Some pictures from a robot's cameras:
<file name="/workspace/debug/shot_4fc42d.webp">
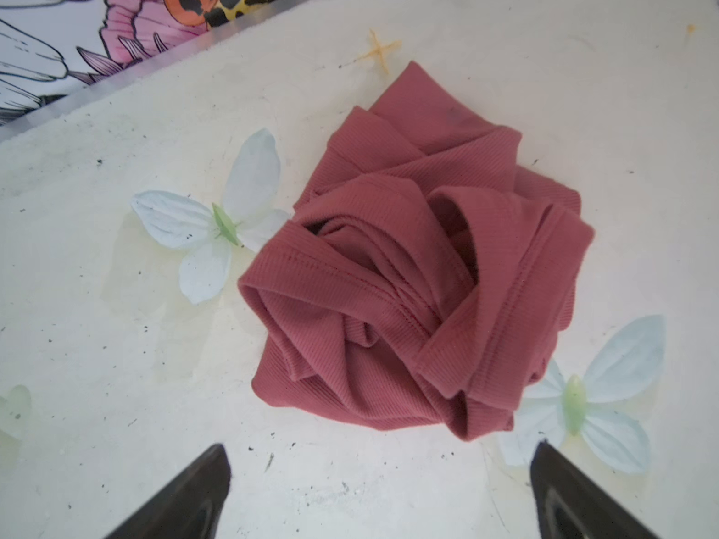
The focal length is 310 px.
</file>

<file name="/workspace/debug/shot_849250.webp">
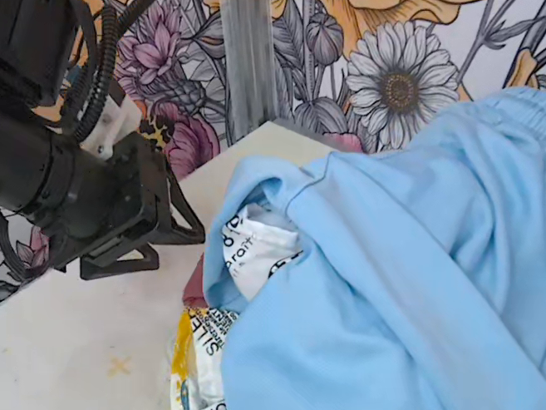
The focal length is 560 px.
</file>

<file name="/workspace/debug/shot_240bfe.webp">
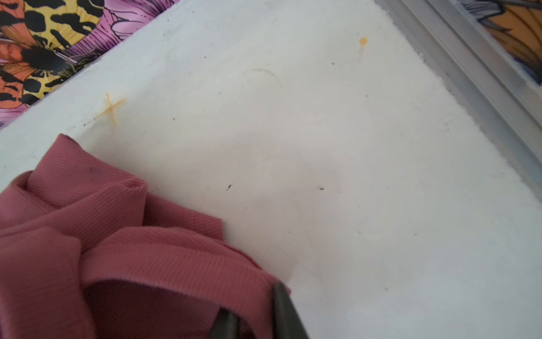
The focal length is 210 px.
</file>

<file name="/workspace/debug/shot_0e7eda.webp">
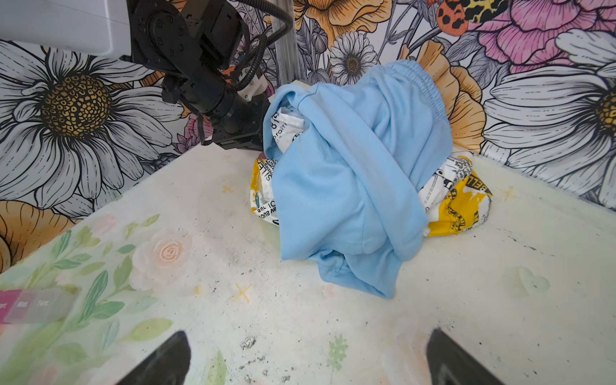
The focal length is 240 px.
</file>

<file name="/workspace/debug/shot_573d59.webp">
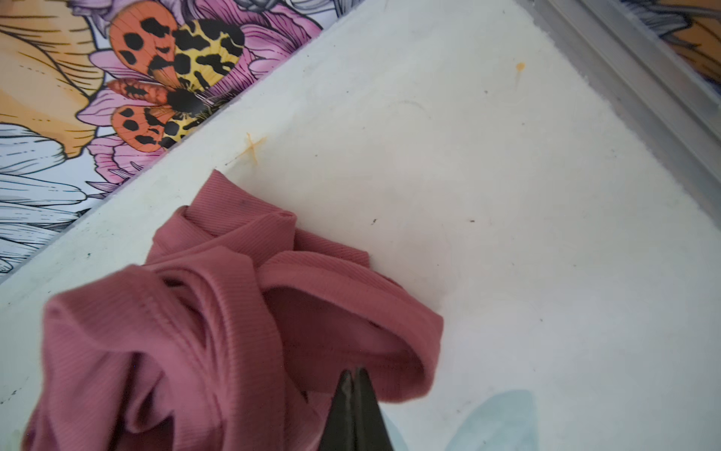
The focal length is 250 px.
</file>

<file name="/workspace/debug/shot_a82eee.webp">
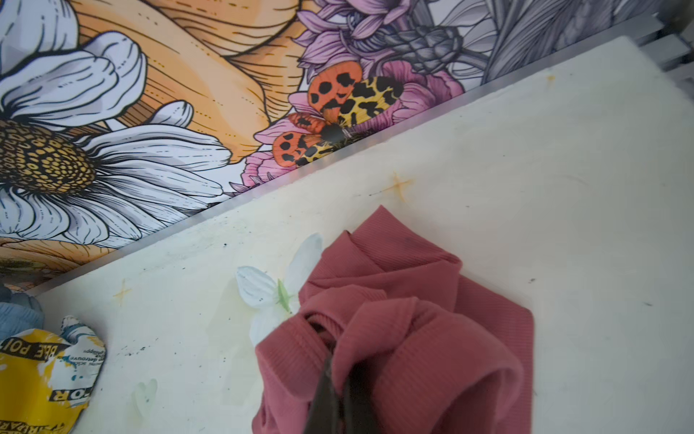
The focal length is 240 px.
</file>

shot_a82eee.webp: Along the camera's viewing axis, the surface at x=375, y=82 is 22.2 centimetres out.
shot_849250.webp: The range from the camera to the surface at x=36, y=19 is 34.0 centimetres.
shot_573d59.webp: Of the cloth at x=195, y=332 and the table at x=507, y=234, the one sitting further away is the table.
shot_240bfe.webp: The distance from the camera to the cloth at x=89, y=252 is 8.4 centimetres.
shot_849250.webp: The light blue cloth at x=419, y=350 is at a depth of 28.0 centimetres.
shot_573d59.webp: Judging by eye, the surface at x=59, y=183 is 25.4 centimetres from the camera.
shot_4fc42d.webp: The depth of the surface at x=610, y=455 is 16.5 centimetres.
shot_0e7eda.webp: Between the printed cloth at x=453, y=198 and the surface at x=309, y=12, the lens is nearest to the printed cloth at x=453, y=198.
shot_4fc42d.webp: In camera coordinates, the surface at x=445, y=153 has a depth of 15.2 centimetres.
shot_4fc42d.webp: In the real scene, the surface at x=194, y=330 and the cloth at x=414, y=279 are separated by 15.5 centimetres, point to point.
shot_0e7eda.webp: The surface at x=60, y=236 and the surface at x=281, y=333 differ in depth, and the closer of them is the surface at x=281, y=333.
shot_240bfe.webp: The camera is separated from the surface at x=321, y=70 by 14.2 centimetres.
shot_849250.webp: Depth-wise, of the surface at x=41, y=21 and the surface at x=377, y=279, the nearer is the surface at x=377, y=279.
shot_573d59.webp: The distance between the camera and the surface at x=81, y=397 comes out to 9.5 centimetres.
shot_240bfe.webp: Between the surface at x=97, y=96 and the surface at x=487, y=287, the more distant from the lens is the surface at x=97, y=96.
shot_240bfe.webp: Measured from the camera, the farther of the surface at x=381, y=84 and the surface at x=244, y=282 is the surface at x=381, y=84.
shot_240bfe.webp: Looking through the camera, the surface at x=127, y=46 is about 17.5 centimetres away.
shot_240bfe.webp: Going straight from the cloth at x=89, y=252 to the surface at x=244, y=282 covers 6.7 centimetres.
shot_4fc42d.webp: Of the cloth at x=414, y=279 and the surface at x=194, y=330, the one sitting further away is the surface at x=194, y=330.
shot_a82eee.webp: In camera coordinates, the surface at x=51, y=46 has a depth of 15.5 centimetres.
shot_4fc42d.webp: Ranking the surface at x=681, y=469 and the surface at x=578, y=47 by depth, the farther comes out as the surface at x=578, y=47.
